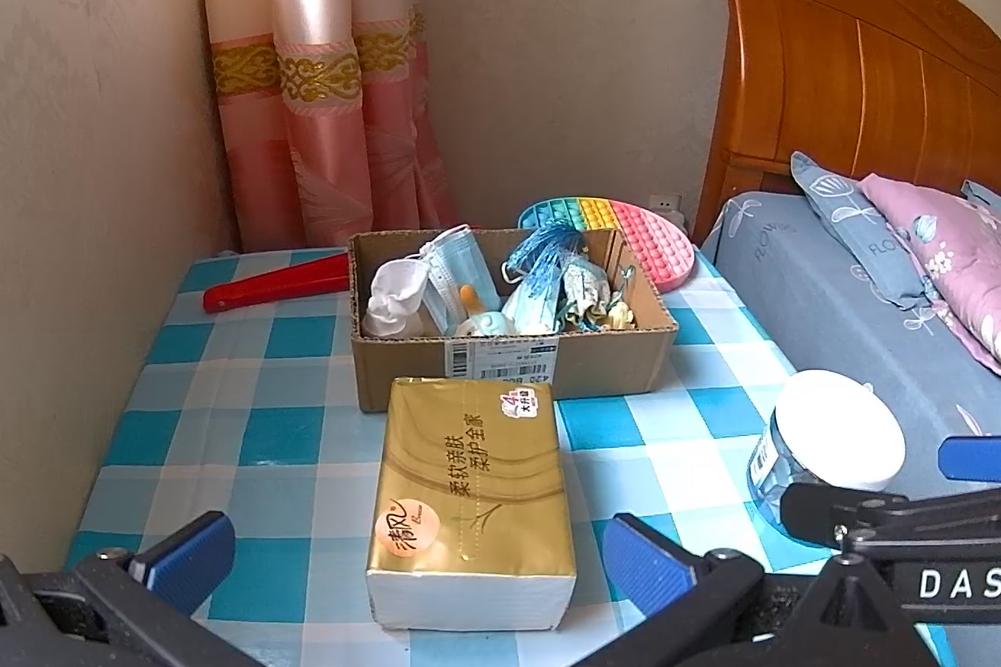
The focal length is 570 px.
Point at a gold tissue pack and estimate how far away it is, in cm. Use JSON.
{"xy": [470, 539], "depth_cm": 25.2}
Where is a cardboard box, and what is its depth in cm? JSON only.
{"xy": [593, 364], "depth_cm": 38.4}
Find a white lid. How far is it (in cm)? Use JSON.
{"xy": [838, 430], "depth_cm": 28.0}
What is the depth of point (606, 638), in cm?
27.0
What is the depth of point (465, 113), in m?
1.11
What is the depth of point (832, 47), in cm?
83.0
